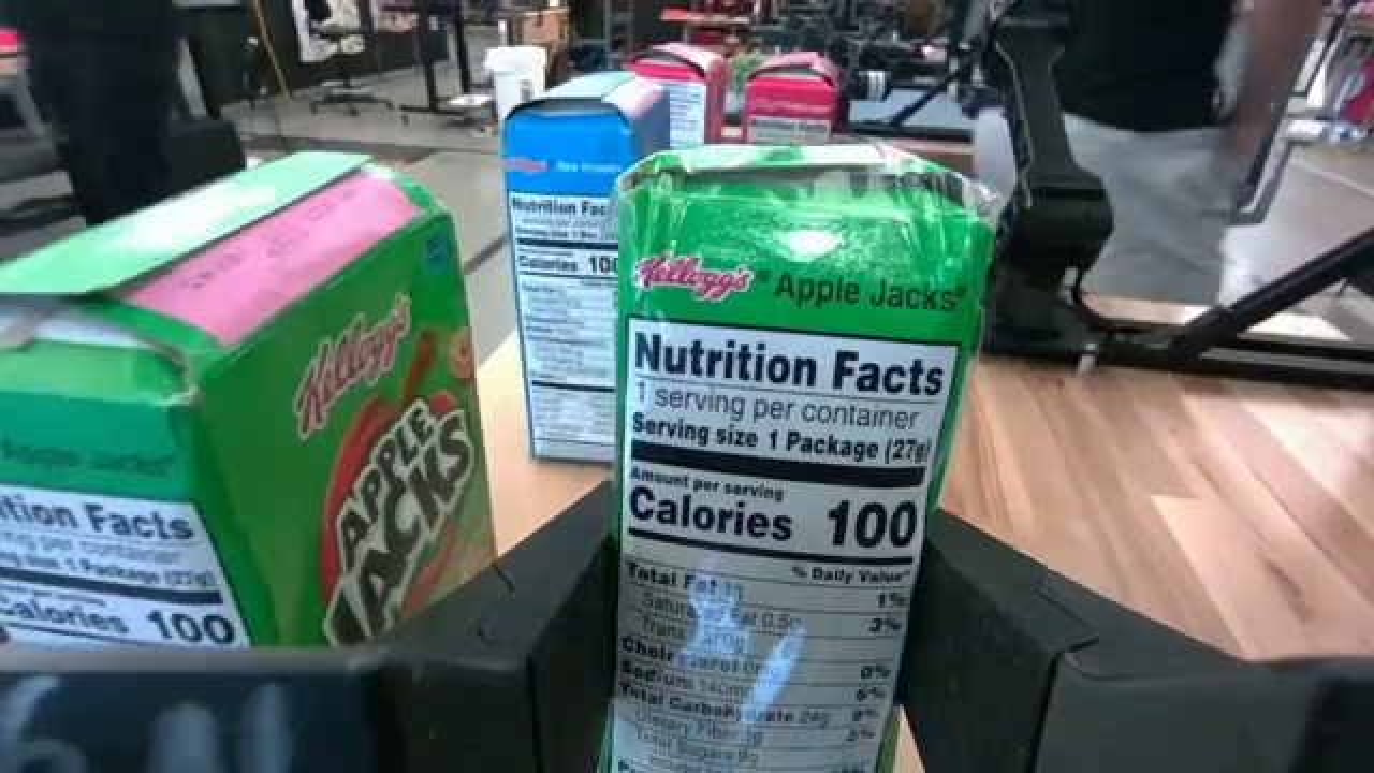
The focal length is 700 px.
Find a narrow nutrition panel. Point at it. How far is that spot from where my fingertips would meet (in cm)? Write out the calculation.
Where the fingertips would meet: at (756, 514), depth ≈ 11.0 cm
Narrow nutrition panel: at (784, 430), depth ≈ 7.7 cm
Forward = object depth - fingertip depth = 7.7 - 11.0 = -3.3 cm
Right of the fingertips ≈ 0.0 cm
Down from the fingertips ≈ -1.5 cm
Distance = √(forward² + right² + down²) = √((-3.3)² + 0.0² + (-1.5)²) = 3.6 cm
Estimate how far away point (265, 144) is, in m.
4.424
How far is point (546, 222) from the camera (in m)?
0.208
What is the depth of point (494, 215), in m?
3.781
